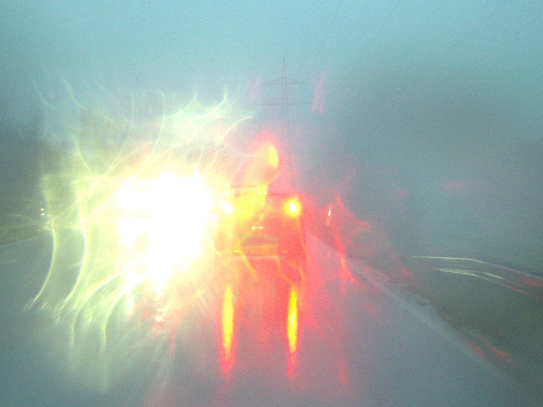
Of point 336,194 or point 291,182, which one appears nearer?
point 291,182

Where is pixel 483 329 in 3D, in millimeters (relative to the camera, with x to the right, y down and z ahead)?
(2258, 1332, 12406)

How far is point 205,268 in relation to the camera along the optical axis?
787 inches

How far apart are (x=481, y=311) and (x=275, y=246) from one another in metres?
7.40

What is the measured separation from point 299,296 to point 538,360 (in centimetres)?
1036

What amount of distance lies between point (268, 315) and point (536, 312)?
859 cm

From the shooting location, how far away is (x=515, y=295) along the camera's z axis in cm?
1285

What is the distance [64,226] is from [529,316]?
2833 cm

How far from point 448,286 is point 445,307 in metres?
1.45

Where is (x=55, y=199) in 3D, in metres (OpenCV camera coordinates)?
(-7.09, -0.12, 38.15)

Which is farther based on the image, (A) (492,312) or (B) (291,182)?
(B) (291,182)

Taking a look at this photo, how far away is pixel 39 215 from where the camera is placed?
37942 mm

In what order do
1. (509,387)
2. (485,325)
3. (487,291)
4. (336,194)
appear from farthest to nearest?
(336,194)
(487,291)
(485,325)
(509,387)

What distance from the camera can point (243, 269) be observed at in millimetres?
20017

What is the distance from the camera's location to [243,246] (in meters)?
20.0

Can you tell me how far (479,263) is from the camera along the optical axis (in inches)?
634

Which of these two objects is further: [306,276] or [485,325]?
[306,276]

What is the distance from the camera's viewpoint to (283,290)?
20023mm

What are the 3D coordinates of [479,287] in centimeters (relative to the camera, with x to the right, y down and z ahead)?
(266, 107, 1493)

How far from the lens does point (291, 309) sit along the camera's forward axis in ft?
65.5

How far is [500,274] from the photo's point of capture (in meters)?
14.5

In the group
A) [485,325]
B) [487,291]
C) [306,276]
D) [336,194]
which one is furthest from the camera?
[336,194]

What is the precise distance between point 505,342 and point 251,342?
364 inches
